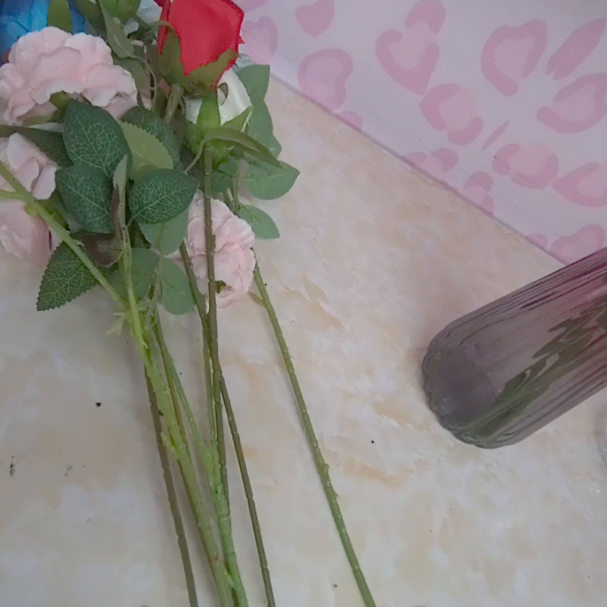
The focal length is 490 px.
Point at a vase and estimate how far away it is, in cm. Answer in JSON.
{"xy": [521, 361], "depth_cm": 34.2}
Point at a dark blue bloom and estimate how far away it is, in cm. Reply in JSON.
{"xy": [17, 13], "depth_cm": 31.5}
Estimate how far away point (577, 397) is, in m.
0.334
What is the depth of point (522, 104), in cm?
50.7
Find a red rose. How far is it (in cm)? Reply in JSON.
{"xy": [201, 13], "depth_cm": 28.9}
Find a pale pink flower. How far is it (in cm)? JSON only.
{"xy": [56, 62], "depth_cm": 25.5}
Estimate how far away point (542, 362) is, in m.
0.332
